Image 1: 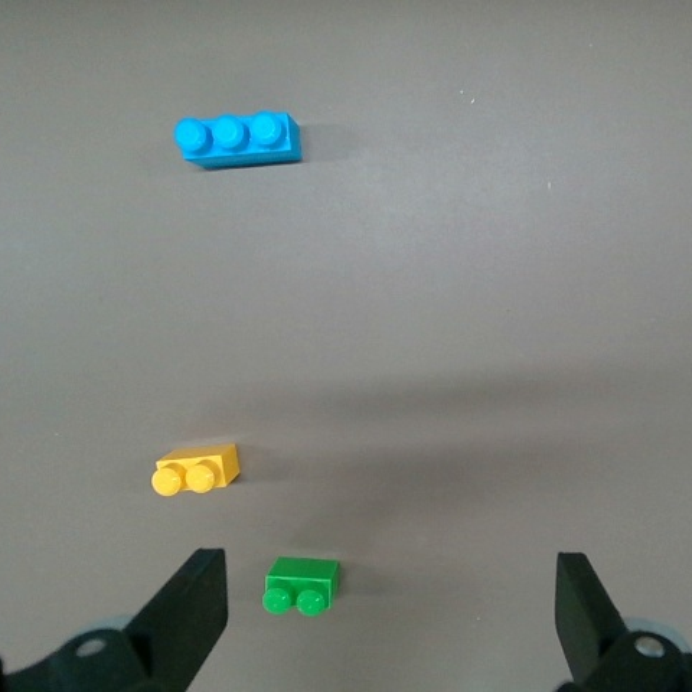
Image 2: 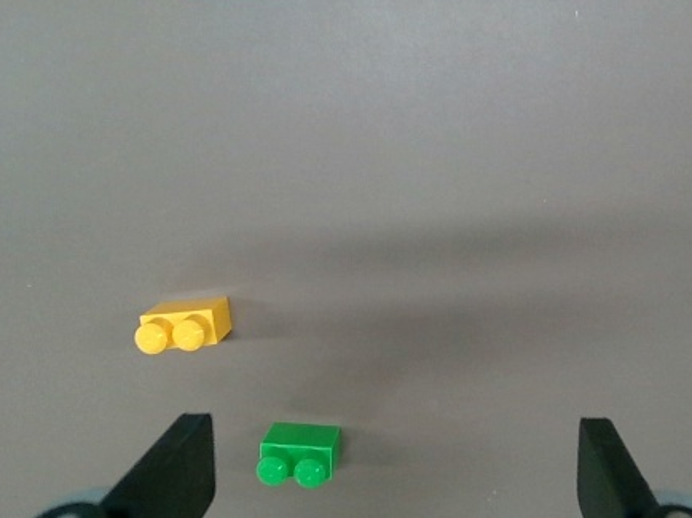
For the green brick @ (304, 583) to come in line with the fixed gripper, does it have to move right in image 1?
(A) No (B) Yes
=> B
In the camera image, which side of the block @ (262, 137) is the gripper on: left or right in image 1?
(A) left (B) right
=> B
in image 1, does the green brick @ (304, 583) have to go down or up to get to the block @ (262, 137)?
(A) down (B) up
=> B
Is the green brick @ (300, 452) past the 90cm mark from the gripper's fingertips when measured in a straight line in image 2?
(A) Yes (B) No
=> B
